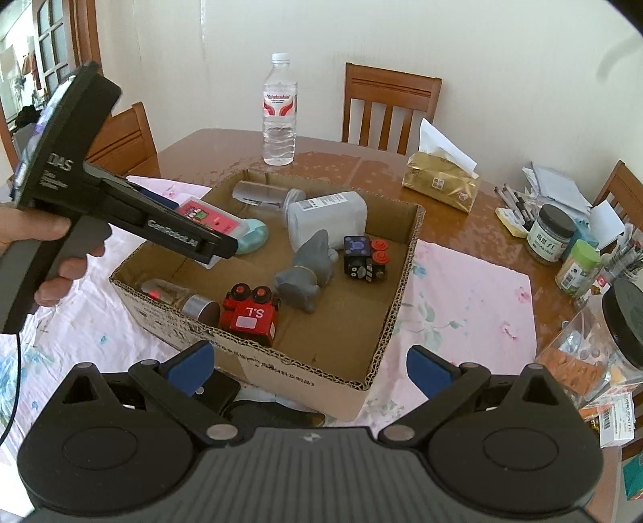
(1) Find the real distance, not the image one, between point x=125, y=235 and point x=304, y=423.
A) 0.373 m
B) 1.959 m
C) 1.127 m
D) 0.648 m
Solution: A
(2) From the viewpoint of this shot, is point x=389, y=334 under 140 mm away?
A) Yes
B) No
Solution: B
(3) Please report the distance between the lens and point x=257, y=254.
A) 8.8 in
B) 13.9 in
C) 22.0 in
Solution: B
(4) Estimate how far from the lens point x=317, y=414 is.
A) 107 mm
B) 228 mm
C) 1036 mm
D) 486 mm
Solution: B
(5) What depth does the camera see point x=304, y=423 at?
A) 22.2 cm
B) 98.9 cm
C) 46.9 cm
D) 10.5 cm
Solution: A
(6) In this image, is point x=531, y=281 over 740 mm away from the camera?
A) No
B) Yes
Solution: A
